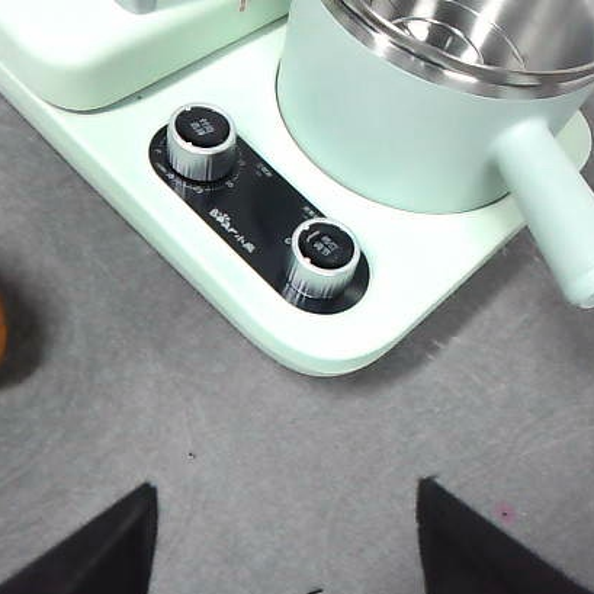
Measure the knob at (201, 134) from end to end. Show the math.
Actual size: about 3.6 cm
Edges: (201, 105), (201, 180)
Apparent size = 180 - 105 = 75 px
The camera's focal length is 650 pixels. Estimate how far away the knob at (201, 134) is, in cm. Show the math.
Depth = focal length * actual size / apparent size = 650 * 3.6 / 75 = 31.2 cm
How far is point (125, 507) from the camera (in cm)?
10.9
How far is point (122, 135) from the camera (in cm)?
33.0
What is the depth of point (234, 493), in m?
0.316
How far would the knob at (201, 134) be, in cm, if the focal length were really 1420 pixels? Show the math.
Depth = focal length * actual size / apparent size = 1420 * 3.6 / 75 = 68.2 cm
